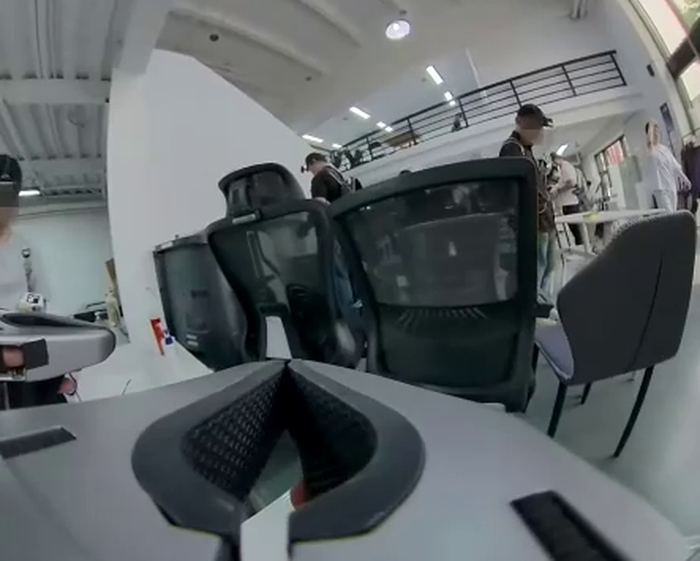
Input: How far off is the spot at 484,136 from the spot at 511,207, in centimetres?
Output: Roughly 498.9 centimetres.
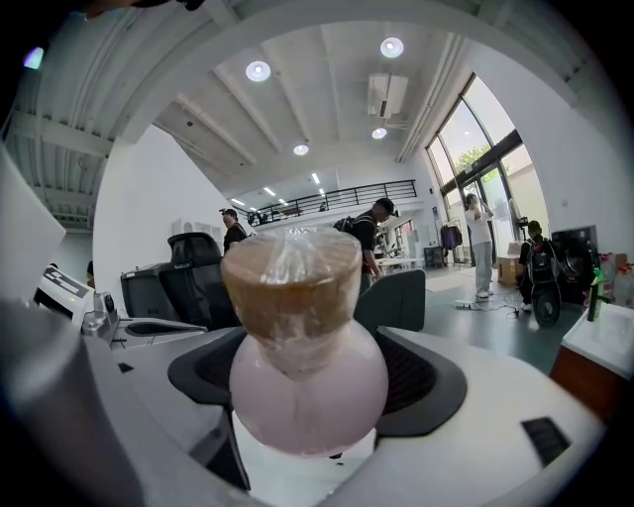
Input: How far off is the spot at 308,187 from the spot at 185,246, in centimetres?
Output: Roughly 567.5 centimetres.
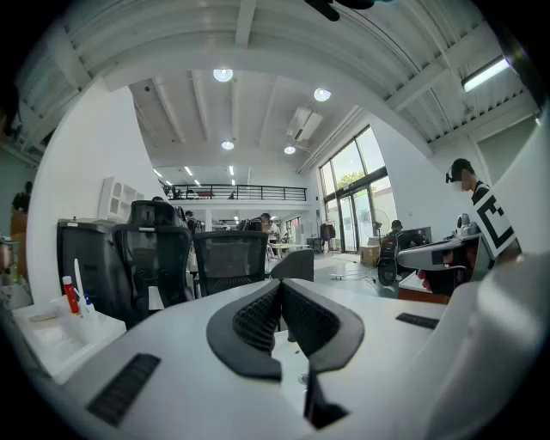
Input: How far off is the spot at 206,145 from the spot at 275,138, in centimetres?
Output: Roughly 303.7 centimetres.
